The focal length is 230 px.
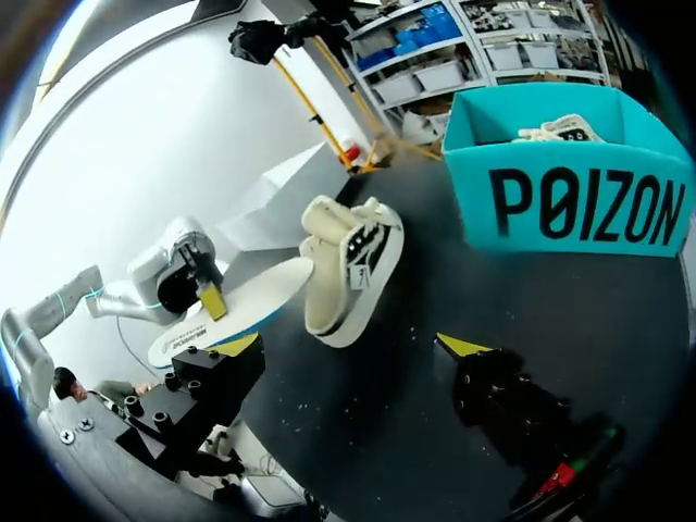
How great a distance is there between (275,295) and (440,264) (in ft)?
0.742

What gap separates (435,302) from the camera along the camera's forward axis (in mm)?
280

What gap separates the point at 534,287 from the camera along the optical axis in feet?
0.687

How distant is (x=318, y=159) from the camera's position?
586 millimetres

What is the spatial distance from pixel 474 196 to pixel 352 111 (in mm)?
2339

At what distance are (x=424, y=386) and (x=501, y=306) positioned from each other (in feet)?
0.422

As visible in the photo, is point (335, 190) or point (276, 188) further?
point (276, 188)

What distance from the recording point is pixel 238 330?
0.668 ft

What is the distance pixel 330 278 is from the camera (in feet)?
1.056

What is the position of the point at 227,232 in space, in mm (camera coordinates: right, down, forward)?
(-414, -90, 698)

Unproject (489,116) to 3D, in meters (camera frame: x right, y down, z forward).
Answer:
(0.283, -0.288, 0.337)

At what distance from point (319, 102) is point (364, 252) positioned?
2.419 meters

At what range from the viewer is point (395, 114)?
7.276 feet

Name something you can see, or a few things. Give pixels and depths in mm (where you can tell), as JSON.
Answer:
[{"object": "teal shoebox", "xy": [576, 201]}, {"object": "shoe", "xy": [352, 265], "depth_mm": 301}, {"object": "held insole", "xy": [245, 299], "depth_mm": 248}]

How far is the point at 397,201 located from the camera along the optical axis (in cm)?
47.4

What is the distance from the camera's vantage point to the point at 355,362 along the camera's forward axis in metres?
0.282

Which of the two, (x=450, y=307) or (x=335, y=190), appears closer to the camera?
(x=450, y=307)

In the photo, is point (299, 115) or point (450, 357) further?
point (299, 115)
